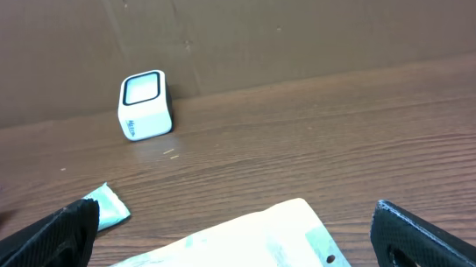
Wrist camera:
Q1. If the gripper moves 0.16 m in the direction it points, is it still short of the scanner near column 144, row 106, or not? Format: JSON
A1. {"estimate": true}

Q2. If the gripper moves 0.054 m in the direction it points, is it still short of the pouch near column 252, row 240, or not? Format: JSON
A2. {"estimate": true}

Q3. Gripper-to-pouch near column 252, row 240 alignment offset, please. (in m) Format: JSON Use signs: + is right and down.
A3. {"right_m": 0.019, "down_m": 0.151}

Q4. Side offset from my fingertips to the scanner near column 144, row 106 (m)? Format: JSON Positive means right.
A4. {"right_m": -0.161}

